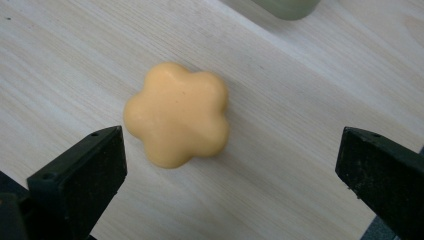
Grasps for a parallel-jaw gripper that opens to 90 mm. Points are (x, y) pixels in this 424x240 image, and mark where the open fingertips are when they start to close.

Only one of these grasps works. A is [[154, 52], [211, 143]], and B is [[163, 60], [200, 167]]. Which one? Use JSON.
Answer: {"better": "B", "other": "finger_hits_object"}

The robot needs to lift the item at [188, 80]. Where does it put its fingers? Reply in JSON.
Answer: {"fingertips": [[173, 177], [190, 53]]}

